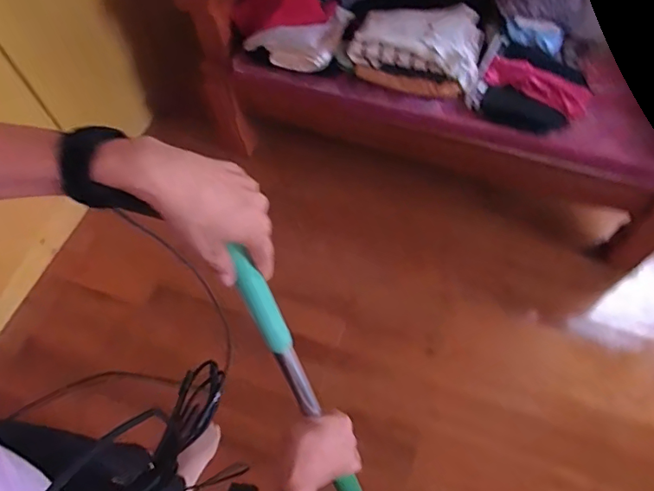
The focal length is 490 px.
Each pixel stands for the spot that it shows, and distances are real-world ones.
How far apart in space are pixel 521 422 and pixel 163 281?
1094 mm

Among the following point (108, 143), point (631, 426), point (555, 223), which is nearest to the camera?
point (108, 143)

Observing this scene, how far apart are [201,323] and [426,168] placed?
83.0 cm

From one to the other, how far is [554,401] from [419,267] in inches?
20.70

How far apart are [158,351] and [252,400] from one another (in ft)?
1.10

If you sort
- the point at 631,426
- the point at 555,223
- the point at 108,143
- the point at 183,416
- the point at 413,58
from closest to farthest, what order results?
the point at 108,143
the point at 183,416
the point at 413,58
the point at 631,426
the point at 555,223

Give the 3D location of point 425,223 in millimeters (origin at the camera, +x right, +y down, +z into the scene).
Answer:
(307, -69, 1529)

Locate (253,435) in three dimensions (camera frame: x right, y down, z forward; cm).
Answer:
(-19.9, 51.2, 131.7)

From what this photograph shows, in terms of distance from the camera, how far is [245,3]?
1.32 m

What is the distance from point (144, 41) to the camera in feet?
4.58

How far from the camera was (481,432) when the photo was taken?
4.214 ft

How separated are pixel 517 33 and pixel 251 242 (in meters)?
1.23

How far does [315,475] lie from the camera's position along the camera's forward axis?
20.28 inches

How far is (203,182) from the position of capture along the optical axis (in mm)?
348

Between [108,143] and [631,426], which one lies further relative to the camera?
[631,426]

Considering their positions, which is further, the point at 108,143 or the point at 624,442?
the point at 624,442

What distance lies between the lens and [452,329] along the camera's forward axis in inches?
56.33

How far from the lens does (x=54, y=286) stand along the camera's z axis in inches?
60.30

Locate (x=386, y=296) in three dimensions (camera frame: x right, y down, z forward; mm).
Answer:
(176, 150, 1452)

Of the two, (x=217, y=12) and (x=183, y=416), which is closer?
(x=183, y=416)

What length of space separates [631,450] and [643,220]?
0.65 m

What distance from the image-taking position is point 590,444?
1278mm

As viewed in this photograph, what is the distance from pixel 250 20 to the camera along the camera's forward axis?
132.1 centimetres
